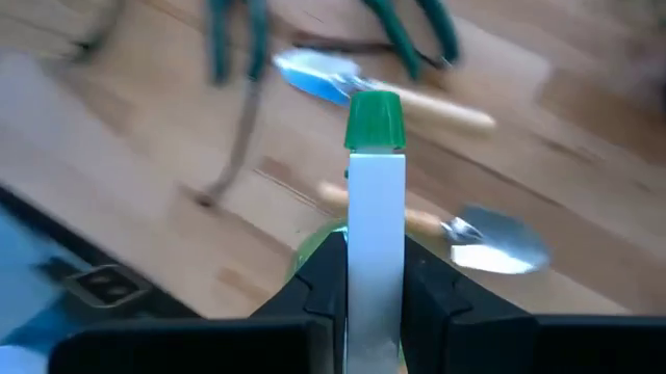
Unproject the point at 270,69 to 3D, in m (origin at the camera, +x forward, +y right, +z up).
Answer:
(0.278, -0.058, 0.098)

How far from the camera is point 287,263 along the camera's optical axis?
11.05 inches

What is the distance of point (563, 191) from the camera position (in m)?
0.246

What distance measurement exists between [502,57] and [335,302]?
25.1cm

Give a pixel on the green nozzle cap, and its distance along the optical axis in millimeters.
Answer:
(375, 119), 89 millimeters

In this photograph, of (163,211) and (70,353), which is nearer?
(70,353)

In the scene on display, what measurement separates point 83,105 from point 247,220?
191 millimetres

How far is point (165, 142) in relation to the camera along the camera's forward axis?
0.296 meters

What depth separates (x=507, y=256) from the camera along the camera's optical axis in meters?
0.248

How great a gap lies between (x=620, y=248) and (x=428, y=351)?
25.3cm

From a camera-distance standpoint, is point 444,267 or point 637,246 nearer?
point 444,267

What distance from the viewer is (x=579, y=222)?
0.804ft

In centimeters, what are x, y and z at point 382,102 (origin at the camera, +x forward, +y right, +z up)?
(9.0, 1.1, 2.3)

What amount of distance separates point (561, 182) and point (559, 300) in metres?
0.089

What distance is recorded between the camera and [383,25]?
25.7cm

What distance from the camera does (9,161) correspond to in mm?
324

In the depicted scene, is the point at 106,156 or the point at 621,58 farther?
the point at 106,156

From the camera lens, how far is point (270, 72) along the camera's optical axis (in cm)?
27.8
